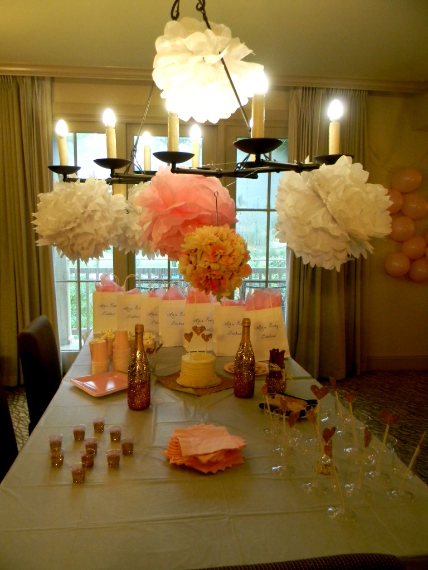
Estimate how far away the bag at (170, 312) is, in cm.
271.7
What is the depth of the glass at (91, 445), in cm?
137.5
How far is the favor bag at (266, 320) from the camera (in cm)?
245.5
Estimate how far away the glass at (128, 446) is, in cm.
140.8
